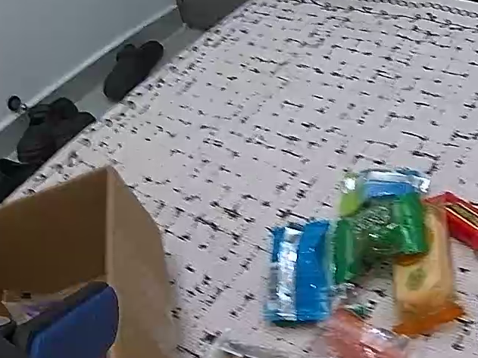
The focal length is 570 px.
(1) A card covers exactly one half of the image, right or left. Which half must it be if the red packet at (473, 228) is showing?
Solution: Left.
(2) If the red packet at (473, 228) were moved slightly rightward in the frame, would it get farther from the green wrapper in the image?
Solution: Yes.
